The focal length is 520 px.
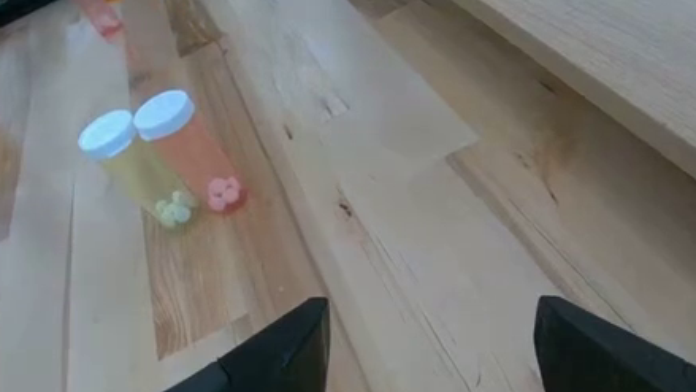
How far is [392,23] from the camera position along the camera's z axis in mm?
350

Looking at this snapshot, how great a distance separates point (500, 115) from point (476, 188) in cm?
4.9

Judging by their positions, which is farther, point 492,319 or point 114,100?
point 114,100

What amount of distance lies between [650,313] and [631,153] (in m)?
0.078

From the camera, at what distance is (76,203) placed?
12.99 inches

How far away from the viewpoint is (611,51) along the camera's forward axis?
0.189m

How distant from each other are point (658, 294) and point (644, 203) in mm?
41

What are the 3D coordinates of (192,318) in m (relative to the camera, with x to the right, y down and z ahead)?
(-0.070, 0.055, 0.235)

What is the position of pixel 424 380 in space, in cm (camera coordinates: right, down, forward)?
(2.7, 6.5, 17.7)

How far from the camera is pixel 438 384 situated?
17.4 cm

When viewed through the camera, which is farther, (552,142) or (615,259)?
(552,142)

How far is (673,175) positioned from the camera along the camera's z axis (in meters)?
0.198

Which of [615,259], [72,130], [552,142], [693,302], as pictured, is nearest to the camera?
[693,302]

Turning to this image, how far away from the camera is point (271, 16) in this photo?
41.7 centimetres

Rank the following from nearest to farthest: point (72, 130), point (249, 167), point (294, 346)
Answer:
point (294, 346) → point (249, 167) → point (72, 130)

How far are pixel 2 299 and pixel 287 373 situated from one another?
0.283m

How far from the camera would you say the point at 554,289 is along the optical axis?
7.19 inches

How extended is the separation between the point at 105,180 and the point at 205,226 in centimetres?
10.4

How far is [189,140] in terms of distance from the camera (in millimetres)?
240

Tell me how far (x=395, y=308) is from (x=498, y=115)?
11.6cm

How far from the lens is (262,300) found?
0.227m

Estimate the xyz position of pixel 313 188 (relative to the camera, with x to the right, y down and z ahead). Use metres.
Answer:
(-0.017, -0.004, 0.266)

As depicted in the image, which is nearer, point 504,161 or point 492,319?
point 492,319
